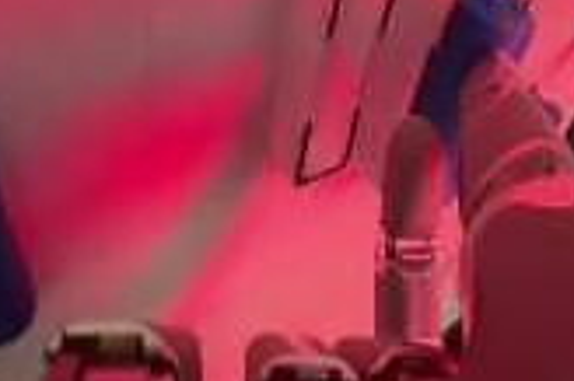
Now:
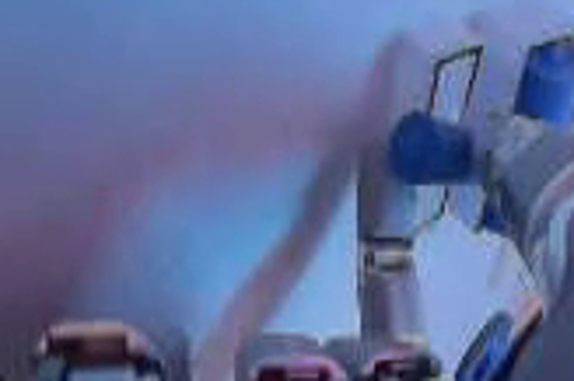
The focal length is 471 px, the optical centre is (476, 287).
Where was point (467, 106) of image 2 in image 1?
[385, 26]
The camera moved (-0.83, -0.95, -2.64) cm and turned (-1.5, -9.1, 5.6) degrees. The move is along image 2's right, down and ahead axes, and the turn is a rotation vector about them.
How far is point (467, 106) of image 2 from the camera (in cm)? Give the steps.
Match in image 1: (385, 26)
Lens distortion: too large to triangulate
Depth ~ 14.0 cm
